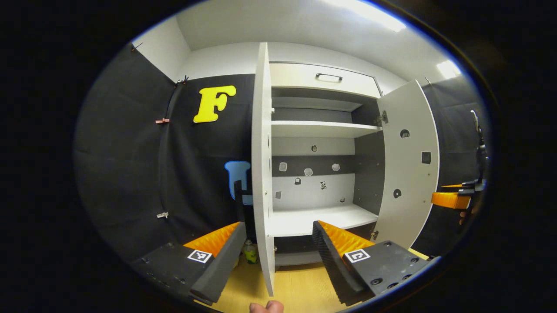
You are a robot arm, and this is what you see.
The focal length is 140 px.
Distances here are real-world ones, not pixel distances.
[INFO] the spot at pixel (364,213) distance from the spot at pixel (347,219): 10 centimeters
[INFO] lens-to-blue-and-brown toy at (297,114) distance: Blue-and-brown toy not found
